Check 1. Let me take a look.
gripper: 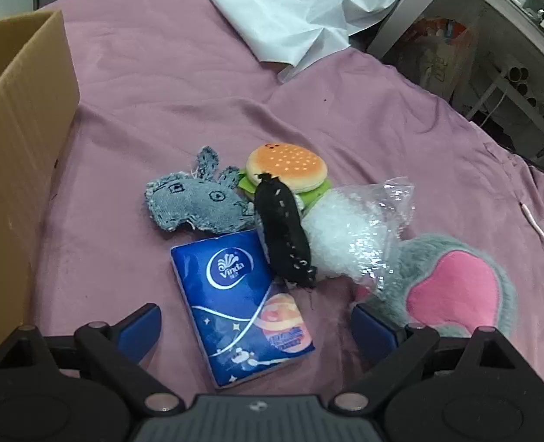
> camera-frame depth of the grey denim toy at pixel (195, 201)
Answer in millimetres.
about 168 mm
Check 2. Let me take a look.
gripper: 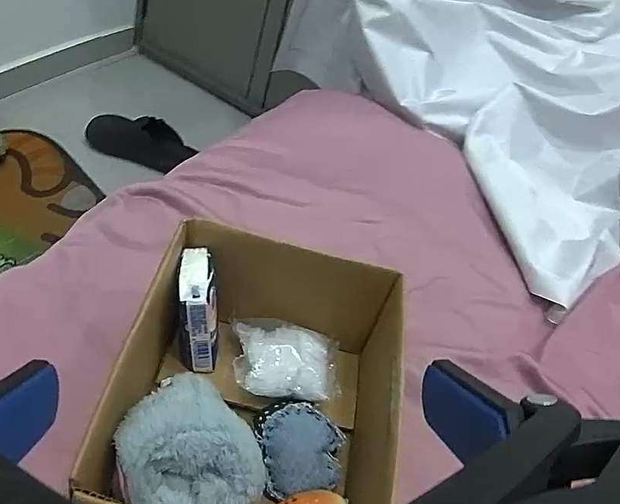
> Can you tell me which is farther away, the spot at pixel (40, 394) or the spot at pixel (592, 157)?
the spot at pixel (592, 157)
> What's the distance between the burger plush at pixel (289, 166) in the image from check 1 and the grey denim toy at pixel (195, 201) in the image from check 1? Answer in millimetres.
about 60 mm
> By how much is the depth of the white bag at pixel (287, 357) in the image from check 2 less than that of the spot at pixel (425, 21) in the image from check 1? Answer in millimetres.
271 mm
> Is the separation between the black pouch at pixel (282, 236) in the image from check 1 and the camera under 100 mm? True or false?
false
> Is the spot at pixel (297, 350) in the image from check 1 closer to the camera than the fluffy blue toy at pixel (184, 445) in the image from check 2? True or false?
true
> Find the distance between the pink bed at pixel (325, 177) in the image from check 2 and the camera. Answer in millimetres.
about 566 mm
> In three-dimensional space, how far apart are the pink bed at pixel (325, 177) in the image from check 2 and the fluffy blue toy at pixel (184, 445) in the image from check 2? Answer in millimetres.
about 353 mm
